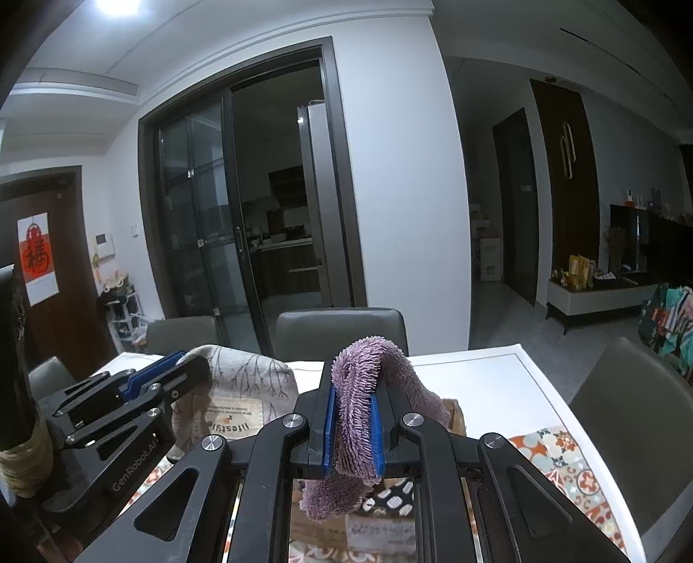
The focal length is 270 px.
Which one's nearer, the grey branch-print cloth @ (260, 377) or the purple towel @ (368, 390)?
the purple towel
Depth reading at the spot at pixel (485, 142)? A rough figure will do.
9 ft
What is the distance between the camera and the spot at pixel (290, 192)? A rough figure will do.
11 ft
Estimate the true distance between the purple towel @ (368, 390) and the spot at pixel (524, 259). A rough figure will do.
10 ft
